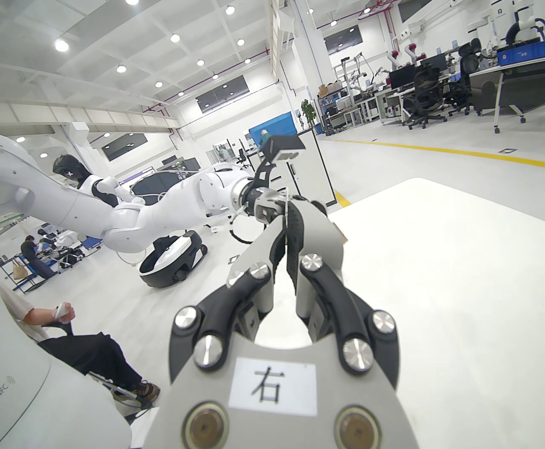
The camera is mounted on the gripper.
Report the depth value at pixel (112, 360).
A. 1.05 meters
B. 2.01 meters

A.

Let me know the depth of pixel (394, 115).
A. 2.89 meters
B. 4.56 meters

B.

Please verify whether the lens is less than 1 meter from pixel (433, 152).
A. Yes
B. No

B.

